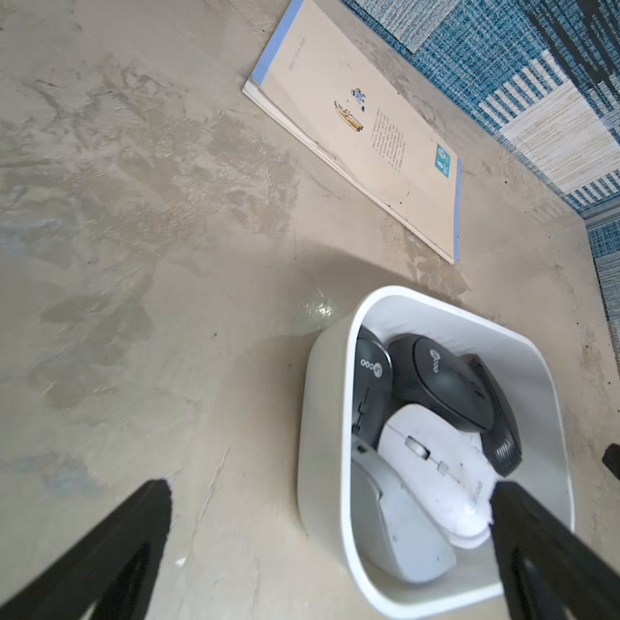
[request] How far ahead, along the approach direction, is the storage box seen at (397, 311) from the gripper fingers? I need it in cm. Round it.
[reply] 15 cm
[request] How far ahead, along the approach direction, is the rounded black plastic mouse seen at (435, 382) from the gripper fingers? I need it in cm. Round it.
[reply] 14 cm
[request] How far ahead, along the approach direction, is the white mouse seen at (449, 474) from the gripper fingers? I need it in cm. Round it.
[reply] 9 cm
[request] In which direction and by how much should the end effector translate sideways to align with the rounded black plastic mouse seen at (435, 382)? I need it in cm. Round it.
[reply] right: 7 cm
[request] Where does the storage box seen at (397, 311) sit, left or right, with respect to the gripper?
[reply] right
[request] How far left/right must the TCP travel to sit in line with the white mouse seen at (449, 474)? I need it in cm. Round it.
[reply] right: 7 cm
